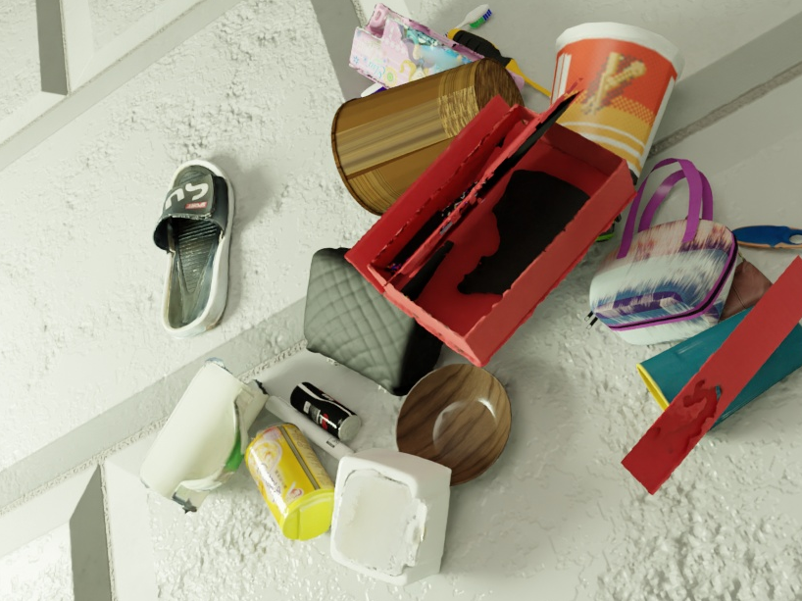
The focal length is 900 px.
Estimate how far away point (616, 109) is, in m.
0.808
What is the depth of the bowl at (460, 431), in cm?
85.3
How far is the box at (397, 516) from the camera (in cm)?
80.0
